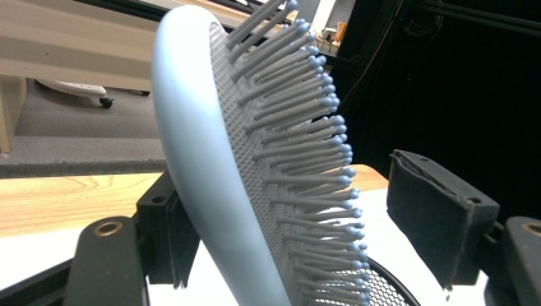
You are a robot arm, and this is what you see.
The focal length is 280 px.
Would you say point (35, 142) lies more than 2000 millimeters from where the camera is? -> Nope.
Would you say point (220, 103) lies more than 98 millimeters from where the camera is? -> Nope.
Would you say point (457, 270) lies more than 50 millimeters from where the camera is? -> Yep.
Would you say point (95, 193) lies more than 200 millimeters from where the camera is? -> Yep.
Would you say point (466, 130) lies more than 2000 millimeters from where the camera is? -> Nope.
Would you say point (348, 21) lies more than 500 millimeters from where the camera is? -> Yep.
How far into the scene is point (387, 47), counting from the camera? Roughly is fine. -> About 1241 millimeters.
